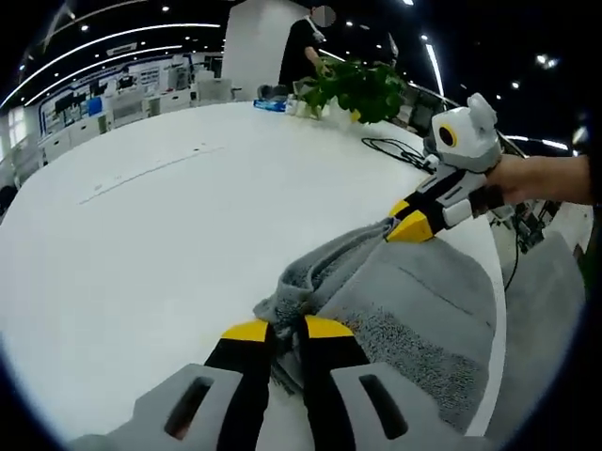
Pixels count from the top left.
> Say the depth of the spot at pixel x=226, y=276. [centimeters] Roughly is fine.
15 centimeters
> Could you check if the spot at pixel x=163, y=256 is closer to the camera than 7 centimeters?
nope
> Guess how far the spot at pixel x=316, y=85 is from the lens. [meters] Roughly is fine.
0.54 meters
